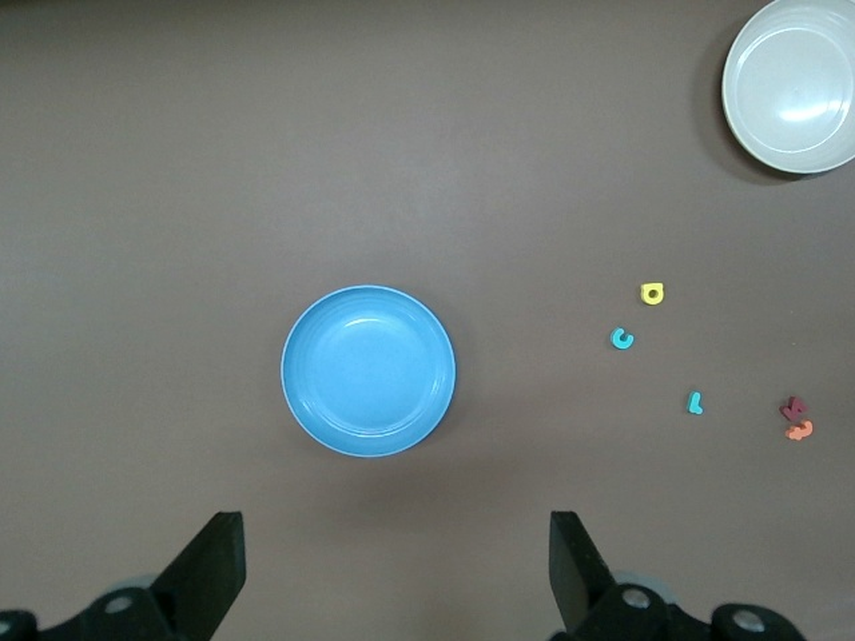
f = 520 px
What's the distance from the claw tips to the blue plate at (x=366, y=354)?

44.7 cm

